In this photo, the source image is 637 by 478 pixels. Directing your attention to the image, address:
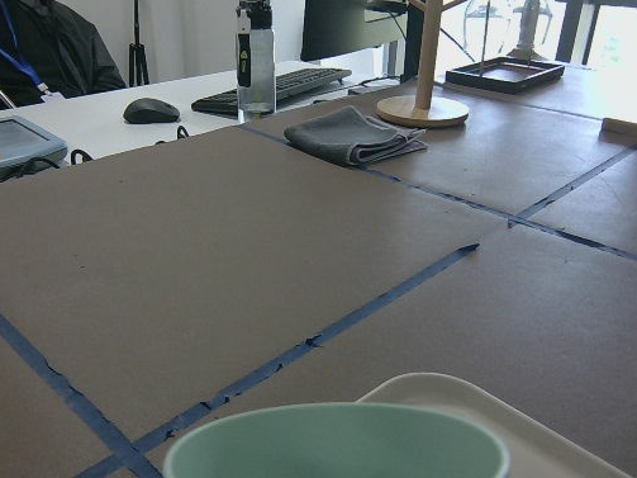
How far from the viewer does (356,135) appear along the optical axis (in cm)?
71.2

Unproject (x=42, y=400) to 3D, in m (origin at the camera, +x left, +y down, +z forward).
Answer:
(0.148, 0.087, 0.308)

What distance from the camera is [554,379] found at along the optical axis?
339 mm

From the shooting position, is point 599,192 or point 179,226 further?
point 599,192

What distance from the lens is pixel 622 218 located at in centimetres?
54.0

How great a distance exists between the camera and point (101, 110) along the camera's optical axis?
3.949ft

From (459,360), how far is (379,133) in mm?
415

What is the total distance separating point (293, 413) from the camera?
172mm

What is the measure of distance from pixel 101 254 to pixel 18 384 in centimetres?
15.4

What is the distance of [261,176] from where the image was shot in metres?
0.618

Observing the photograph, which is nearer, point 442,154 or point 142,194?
point 142,194

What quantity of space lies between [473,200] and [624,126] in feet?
1.132

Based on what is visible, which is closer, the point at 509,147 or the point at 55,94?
the point at 509,147

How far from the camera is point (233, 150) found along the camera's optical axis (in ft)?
2.275

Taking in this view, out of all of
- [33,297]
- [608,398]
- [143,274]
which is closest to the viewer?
[608,398]

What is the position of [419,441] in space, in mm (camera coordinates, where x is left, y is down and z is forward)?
(-29, 58, 168)

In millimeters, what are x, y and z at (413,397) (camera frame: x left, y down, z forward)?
(-50, 84, 312)

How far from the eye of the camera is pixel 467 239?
49.9cm

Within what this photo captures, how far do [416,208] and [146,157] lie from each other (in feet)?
1.022

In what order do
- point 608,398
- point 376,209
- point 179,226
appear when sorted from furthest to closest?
1. point 376,209
2. point 179,226
3. point 608,398

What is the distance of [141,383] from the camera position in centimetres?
32.3

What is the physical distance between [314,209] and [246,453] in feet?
1.279

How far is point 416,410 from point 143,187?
1.553 ft
